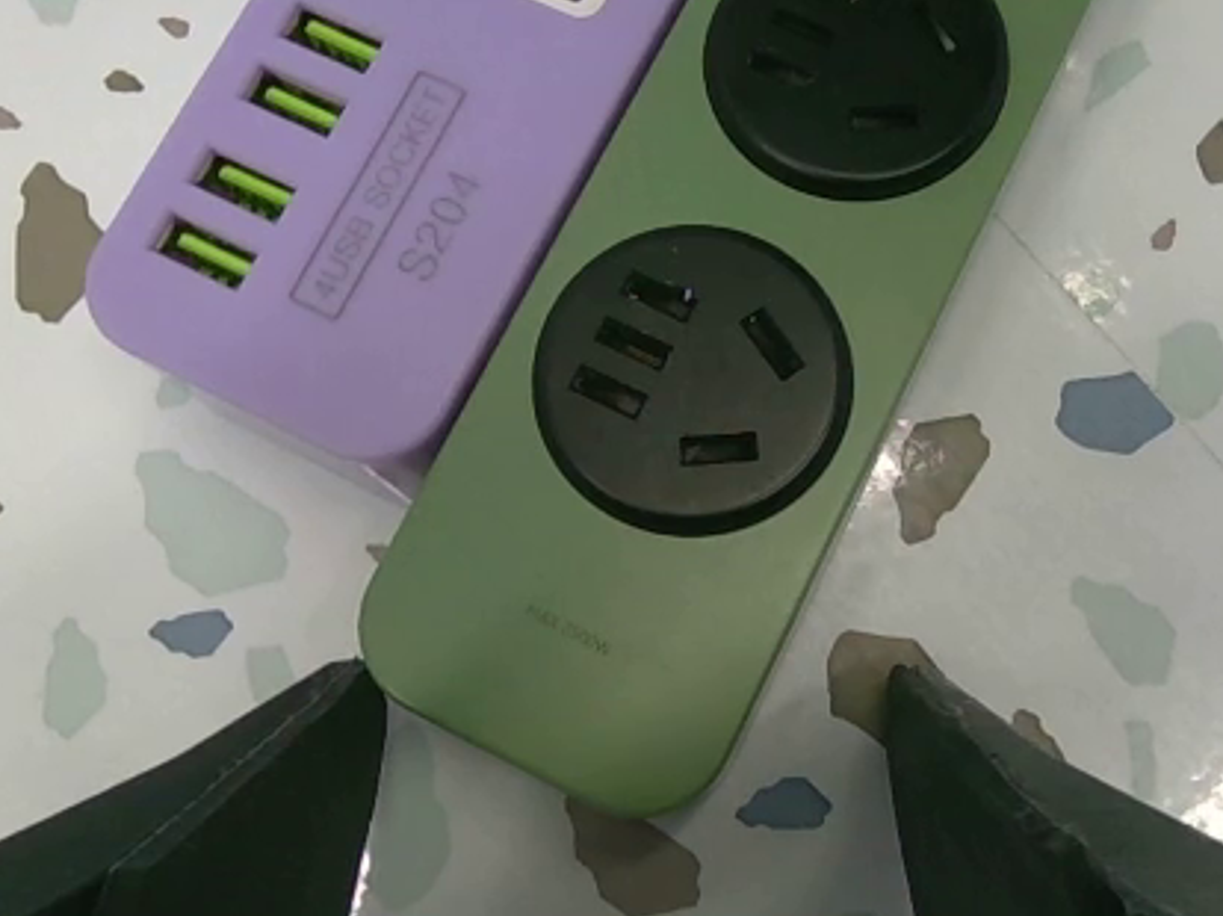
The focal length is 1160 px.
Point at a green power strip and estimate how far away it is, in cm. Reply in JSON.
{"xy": [589, 592], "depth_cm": 12.9}
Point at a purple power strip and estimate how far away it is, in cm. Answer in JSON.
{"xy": [370, 308], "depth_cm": 13.5}
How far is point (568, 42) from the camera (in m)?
0.14
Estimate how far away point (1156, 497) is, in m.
0.16
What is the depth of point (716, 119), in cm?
13.9
